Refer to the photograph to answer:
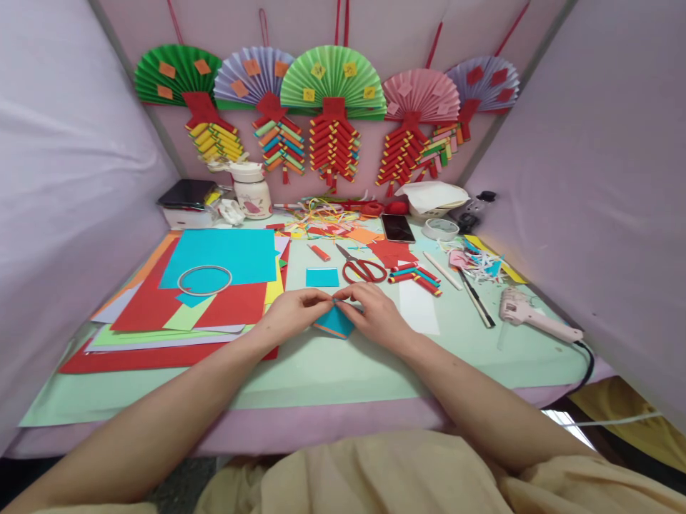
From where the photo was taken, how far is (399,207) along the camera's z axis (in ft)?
2.13

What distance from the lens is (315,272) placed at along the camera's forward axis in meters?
0.46

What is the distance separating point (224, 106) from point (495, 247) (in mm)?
710

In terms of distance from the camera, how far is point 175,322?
1.124 ft

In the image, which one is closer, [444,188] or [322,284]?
[322,284]

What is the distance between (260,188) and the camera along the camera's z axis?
547 mm

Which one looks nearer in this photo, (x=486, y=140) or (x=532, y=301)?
(x=532, y=301)

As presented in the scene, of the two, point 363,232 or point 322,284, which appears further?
point 363,232

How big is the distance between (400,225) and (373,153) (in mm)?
270

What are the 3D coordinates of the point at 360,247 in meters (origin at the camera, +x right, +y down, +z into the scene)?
(0.042, -0.030, 0.544)

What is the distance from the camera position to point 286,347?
1.082ft

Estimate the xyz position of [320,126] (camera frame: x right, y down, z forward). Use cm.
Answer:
(-4.6, -35.9, 47.3)

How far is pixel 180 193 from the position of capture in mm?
576

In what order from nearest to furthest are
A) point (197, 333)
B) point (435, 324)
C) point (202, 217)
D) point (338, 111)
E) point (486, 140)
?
point (197, 333), point (435, 324), point (338, 111), point (202, 217), point (486, 140)

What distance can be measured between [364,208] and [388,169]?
14.3 centimetres

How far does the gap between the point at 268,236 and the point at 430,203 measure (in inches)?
17.47

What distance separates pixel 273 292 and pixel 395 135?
1.748 feet

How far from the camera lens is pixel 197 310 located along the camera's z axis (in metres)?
0.36

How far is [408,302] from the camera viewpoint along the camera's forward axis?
424 mm

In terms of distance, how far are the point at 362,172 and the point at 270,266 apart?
0.41m

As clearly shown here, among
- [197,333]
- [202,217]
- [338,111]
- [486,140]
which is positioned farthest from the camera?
[486,140]

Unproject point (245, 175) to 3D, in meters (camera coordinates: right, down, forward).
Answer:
(-0.221, -0.244, 0.510)

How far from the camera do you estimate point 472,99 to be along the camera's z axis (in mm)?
487
